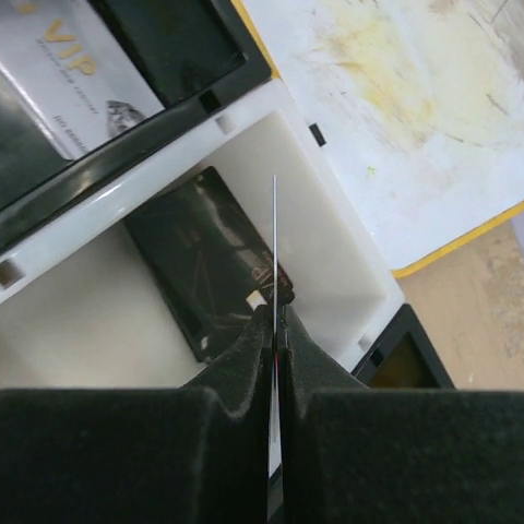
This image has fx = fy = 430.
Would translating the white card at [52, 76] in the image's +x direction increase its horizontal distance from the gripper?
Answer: no
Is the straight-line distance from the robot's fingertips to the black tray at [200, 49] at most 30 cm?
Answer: yes
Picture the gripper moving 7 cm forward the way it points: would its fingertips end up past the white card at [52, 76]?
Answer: no
